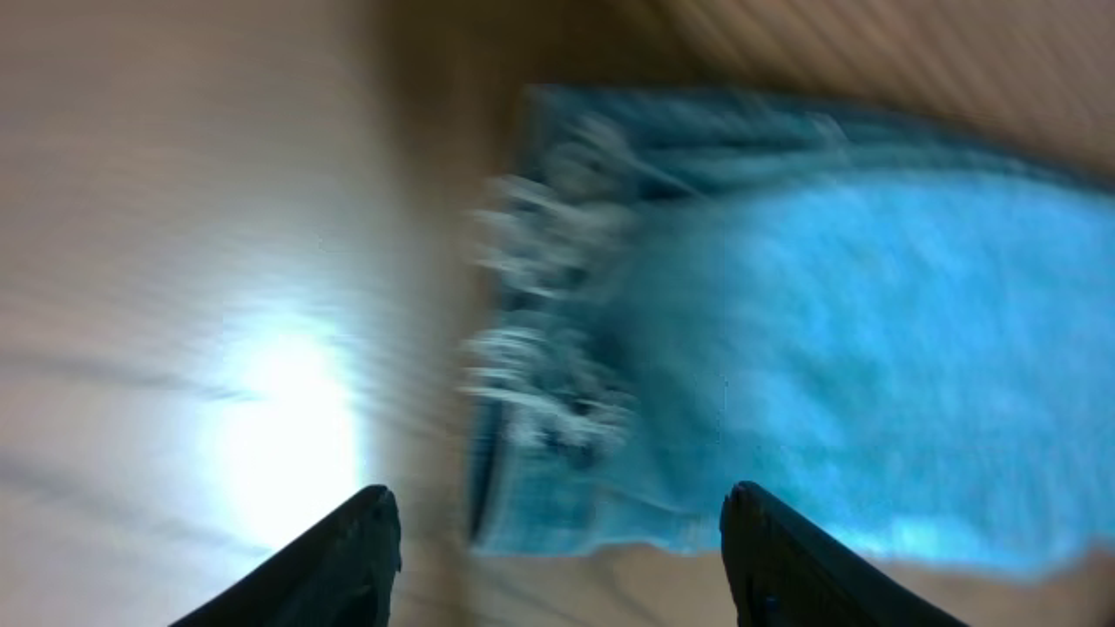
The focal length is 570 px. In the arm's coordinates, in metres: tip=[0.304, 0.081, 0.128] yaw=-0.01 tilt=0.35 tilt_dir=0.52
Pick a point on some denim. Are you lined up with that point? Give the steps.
Denim: at (842, 324)
Where the gripper would land: (453, 304)
Error right in the image ≈ 0.183 m
Error up in the image ≈ -0.021 m
Image right, in the arm's axes = (cos(yaw), sin(yaw)) = (cos(-0.01), sin(-0.01)) = (1.000, -0.010)
Image up, in the arm's axes = (-sin(yaw), cos(yaw)) = (0.010, 1.000)
Move = error right × image right + error up × image up = 0.183 × (1.000, -0.010) + (-0.021) × (0.010, 1.000) = (0.183, -0.023) m
Target = tip + move = (0.304, 0.081) + (0.183, -0.023) = (0.487, 0.058) m
Distance to move = √(0.183² + (-0.023)²) = 0.184 m
Lined up (within 0.02 m)? 0.184 ≥ 0.02, so no
